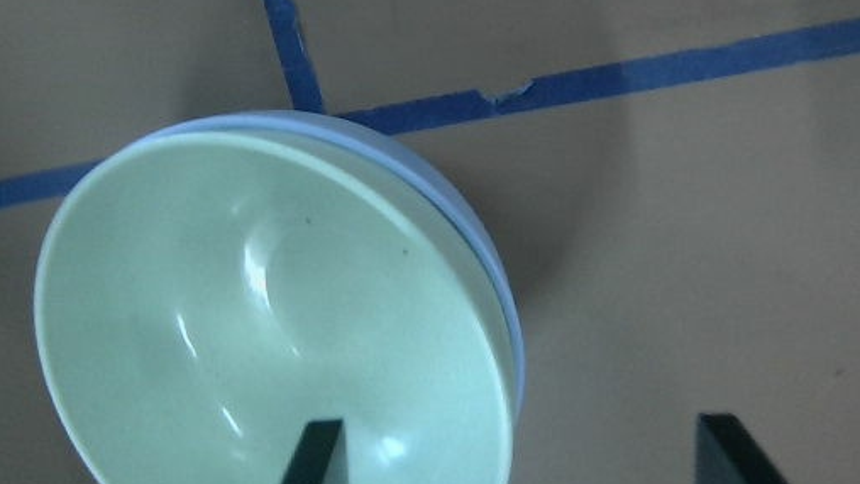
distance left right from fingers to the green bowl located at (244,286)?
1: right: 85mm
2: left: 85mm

2

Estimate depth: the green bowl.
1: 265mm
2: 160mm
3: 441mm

1

